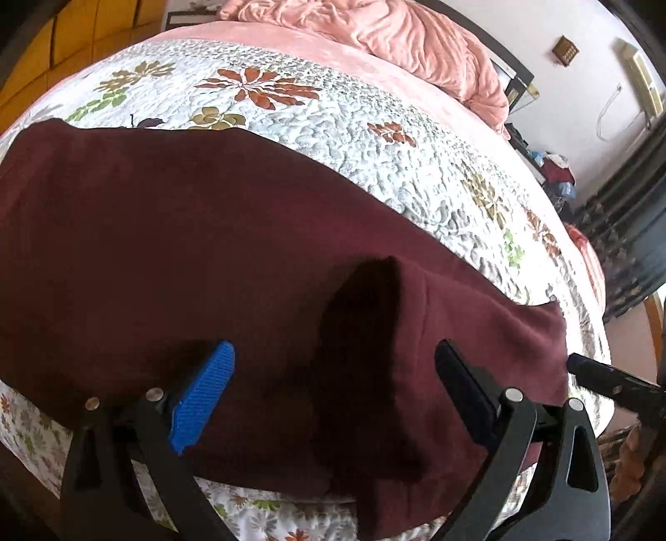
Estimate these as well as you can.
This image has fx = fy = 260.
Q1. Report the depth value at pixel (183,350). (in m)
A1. 0.102 m.

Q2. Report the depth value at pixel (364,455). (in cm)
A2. 10.0 cm.

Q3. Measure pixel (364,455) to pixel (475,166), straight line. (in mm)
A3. 518 mm.

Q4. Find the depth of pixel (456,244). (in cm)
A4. 24.8 cm.

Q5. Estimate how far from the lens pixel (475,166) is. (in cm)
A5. 42.4 cm.

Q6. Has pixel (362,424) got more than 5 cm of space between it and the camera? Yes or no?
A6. Yes.

